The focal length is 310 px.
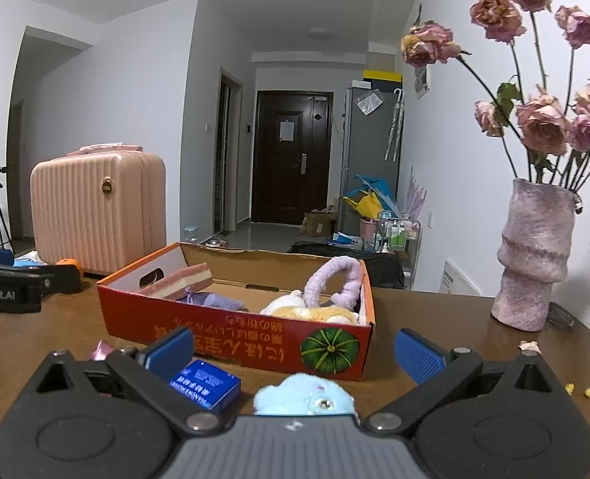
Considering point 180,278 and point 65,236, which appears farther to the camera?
point 65,236

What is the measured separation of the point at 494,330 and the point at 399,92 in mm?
2830

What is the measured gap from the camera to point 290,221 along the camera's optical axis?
4.971 metres

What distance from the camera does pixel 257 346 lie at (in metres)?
0.308

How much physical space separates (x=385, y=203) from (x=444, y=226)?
102.3 cm

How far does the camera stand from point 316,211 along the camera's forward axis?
456.5 centimetres

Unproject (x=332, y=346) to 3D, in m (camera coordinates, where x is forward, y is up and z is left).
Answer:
(0.294, -0.106, -0.037)

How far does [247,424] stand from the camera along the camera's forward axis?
53 millimetres

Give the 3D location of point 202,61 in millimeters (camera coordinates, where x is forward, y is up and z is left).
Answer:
(2711, 1831, 933)

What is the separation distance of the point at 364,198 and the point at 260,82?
3.028 m

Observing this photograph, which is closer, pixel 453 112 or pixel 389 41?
pixel 453 112

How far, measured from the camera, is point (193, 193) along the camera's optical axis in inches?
118.76

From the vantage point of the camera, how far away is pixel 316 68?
13.954 feet

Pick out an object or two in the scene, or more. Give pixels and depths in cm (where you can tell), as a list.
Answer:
- lilac fluffy band [336, 280]
- brown desk [441, 323]: 43.8 cm
- small blue packet [205, 382]: 24.9 cm
- light blue plush [305, 394]: 23.1 cm

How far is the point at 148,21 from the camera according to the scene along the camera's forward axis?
234.8 centimetres

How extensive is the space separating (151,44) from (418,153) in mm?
2688

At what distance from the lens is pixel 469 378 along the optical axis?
7.0 centimetres

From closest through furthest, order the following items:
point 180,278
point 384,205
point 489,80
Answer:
point 180,278 < point 489,80 < point 384,205
